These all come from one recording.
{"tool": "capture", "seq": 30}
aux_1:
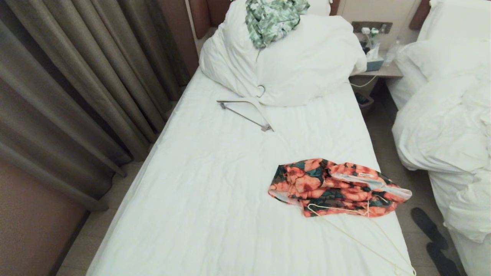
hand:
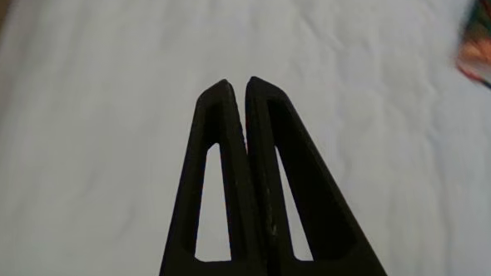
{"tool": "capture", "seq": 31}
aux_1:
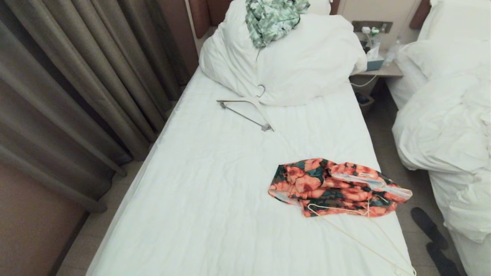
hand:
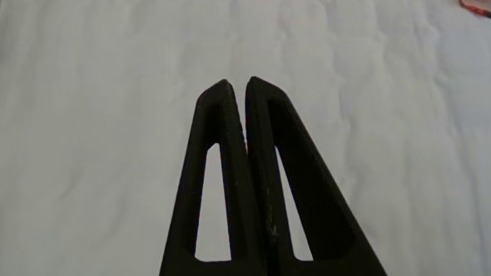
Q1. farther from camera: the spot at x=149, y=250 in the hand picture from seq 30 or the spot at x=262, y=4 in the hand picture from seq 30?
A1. The spot at x=262, y=4 in the hand picture from seq 30 lies farther out.

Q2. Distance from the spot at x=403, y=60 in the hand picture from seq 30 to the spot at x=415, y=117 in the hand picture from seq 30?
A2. Roughly 9.3 cm in a straight line.

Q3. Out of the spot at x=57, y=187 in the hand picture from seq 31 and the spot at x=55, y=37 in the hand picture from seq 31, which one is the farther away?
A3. The spot at x=55, y=37 in the hand picture from seq 31 sits farther back.

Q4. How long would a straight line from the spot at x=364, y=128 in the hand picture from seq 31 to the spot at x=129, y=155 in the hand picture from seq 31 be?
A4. I get 26.6 cm.

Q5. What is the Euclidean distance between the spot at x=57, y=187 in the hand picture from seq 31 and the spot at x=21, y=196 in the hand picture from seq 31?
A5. It comes to 4.0 cm.

